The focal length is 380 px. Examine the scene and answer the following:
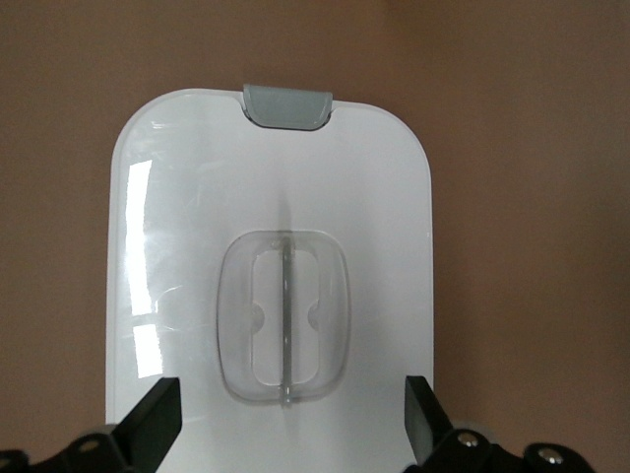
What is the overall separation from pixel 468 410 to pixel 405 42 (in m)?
0.30

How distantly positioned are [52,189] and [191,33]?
0.14 metres

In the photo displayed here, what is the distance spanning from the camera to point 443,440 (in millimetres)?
106

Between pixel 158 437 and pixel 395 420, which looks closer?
pixel 158 437

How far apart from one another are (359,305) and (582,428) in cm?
23.8

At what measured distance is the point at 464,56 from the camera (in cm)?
32.2

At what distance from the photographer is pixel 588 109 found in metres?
0.35

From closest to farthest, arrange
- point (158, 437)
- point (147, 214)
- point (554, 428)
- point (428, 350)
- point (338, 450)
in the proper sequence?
1. point (158, 437)
2. point (147, 214)
3. point (338, 450)
4. point (428, 350)
5. point (554, 428)

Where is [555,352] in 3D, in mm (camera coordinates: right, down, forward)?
(208, 98, 332)

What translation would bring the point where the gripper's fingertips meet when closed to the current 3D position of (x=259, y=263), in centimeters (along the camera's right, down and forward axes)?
(-3.1, -4.6, 10.6)

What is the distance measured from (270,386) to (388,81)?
0.824ft

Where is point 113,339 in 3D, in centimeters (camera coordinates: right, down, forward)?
(-13.4, 6.5, 24.8)

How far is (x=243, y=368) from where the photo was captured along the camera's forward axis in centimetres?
26.6

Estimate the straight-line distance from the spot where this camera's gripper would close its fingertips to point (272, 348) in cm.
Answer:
10.9

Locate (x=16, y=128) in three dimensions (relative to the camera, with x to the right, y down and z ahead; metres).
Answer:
(-0.195, -0.073, 0.245)

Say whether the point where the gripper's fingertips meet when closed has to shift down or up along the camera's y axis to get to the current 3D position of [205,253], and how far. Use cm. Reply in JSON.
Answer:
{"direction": "up", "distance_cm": 5.3}

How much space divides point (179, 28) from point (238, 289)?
19.1 centimetres

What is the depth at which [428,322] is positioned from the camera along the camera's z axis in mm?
300

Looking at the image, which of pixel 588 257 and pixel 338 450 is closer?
pixel 338 450

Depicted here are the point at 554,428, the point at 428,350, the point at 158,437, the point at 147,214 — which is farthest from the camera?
the point at 554,428

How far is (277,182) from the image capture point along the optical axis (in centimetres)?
27.5

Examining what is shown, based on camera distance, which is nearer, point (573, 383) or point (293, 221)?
point (293, 221)

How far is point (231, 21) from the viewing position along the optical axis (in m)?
0.28

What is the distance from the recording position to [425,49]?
1.031 ft

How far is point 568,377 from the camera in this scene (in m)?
0.33

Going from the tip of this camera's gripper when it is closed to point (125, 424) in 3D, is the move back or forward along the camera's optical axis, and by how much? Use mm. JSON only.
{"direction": "back", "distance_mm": 48}

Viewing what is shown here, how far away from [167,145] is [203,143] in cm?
2.3
